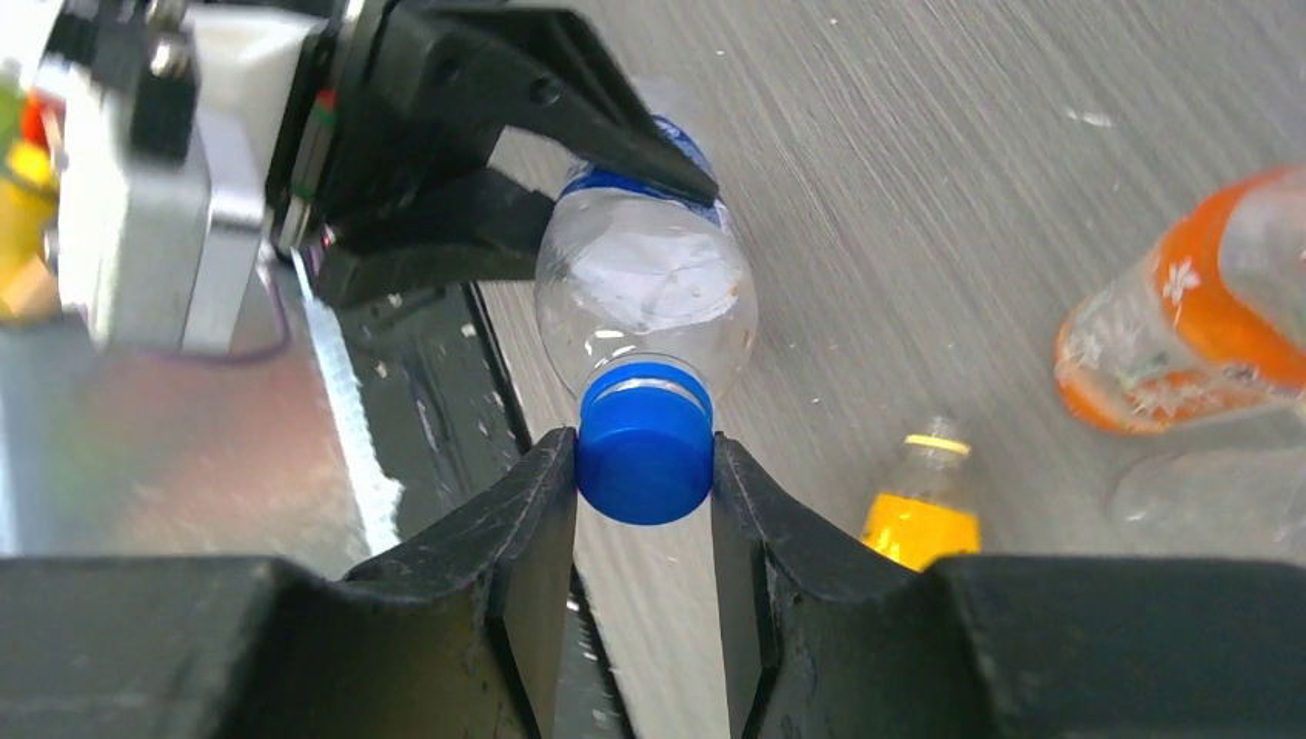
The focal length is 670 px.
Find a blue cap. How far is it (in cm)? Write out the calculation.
Location: (646, 427)
Edges: (644, 362), (644, 524)
Span in the image = 524 - 362 = 162 px
True span ≈ 3.3 cm
Depth = focal length * true span / span in the image = 670 * 3.3 / 162 = 13.6 cm
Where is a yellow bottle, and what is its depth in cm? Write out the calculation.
Location: (923, 522)
Edges: (891, 474), (977, 518)
Span in the image = sqrt((977 - 891)^2 + (518 - 474)^2) = 97 px
True span ≈ 4.4 cm
Depth = focal length * true span / span in the image = 670 * 4.4 / 97 = 30.4 cm
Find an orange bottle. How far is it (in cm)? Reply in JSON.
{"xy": [1182, 345], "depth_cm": 20.8}
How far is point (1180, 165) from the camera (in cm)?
34.4
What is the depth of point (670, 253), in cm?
17.1
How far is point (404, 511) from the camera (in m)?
0.449
